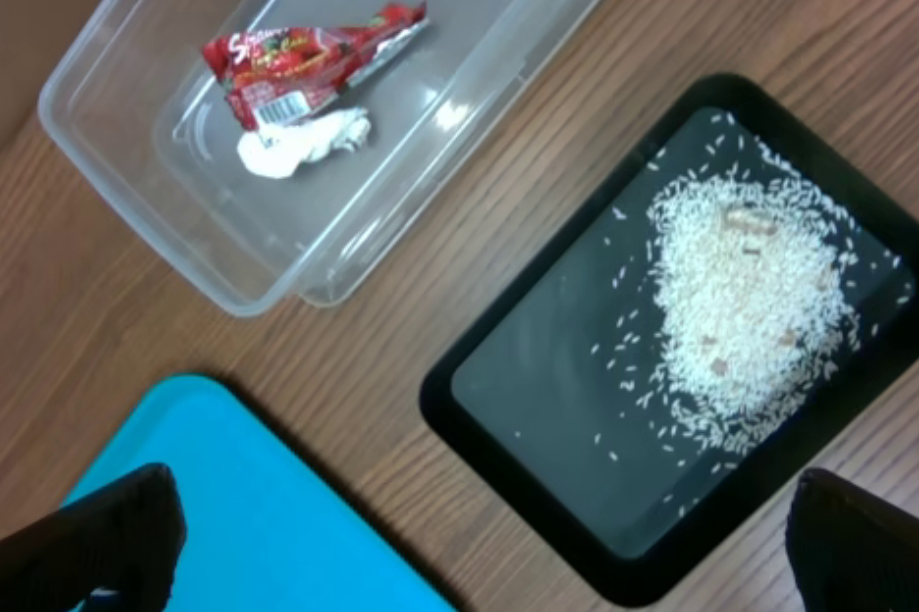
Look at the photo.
- Distance between end-effector fingertips and the black tray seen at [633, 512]?
- 348 mm
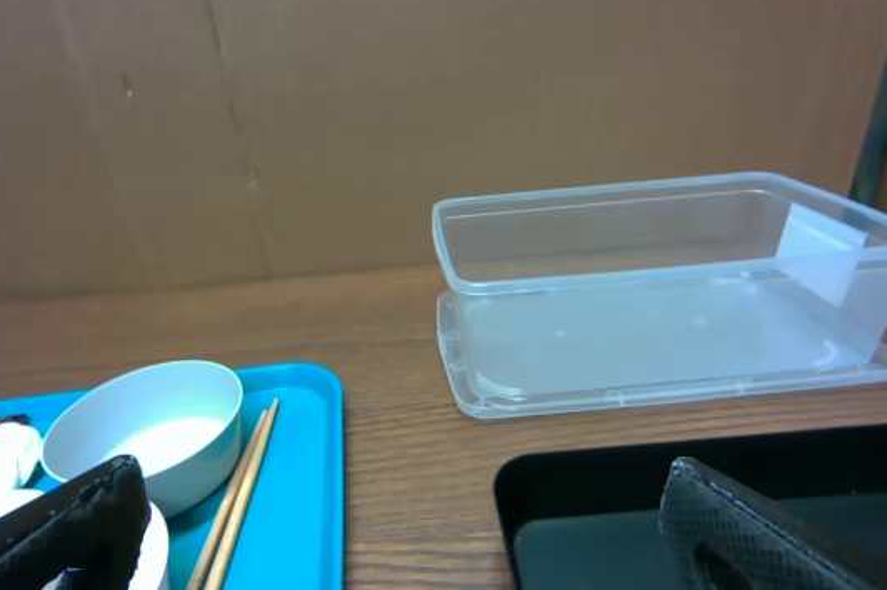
- Distance between end-effector fingertips and the black tray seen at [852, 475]?
- 327 mm
